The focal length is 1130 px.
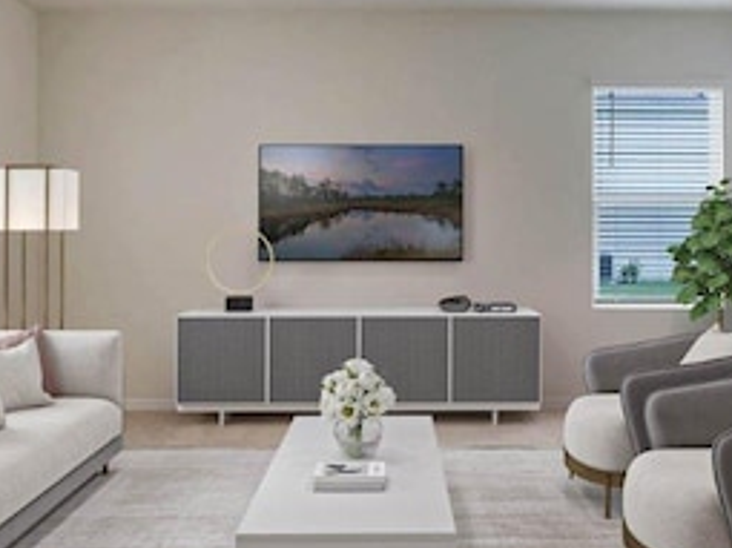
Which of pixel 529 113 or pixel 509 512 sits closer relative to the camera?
pixel 509 512

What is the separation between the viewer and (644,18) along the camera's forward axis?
758 cm

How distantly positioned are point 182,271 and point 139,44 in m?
1.54

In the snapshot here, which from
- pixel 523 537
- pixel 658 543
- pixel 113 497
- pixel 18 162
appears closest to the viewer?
pixel 658 543

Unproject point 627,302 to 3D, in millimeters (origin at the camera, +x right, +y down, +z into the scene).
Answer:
(1795, 200, 7679)

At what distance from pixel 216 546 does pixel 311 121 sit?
396cm

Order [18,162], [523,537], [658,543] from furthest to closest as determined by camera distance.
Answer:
1. [18,162]
2. [523,537]
3. [658,543]

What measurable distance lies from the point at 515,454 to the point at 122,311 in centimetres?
308

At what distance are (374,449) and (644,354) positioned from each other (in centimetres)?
170

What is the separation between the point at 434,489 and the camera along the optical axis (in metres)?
3.79

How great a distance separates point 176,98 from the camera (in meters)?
7.68

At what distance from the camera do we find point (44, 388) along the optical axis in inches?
221

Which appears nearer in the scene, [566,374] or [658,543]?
[658,543]

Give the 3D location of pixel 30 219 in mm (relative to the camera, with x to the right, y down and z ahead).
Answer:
(-1855, -297, 6338)

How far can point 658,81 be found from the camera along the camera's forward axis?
7595mm

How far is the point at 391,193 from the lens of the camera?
766 cm

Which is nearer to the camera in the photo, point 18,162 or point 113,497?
point 113,497

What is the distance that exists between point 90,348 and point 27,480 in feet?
4.91

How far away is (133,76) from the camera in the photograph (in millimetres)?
7681

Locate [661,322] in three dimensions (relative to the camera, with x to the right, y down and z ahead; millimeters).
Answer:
(2025, 336, 7641)

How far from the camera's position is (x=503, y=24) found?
300 inches

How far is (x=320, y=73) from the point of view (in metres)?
7.65

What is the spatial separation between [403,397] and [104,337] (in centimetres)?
212
